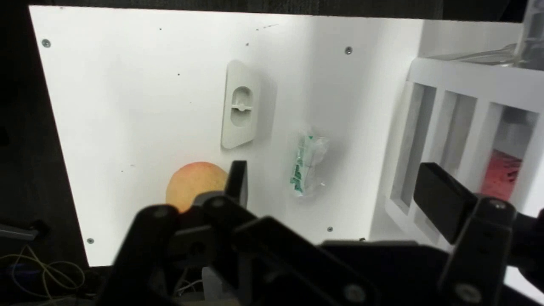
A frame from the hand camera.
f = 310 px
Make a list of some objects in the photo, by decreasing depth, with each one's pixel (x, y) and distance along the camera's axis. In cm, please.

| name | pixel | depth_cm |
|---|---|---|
| yellow cable | [47, 269] | 118.0 |
| clear plastic wrapper | [311, 148] | 36.7 |
| white plastic handle | [242, 96] | 32.8 |
| orange peach | [193, 179] | 30.3 |
| red package | [500, 177] | 27.5 |

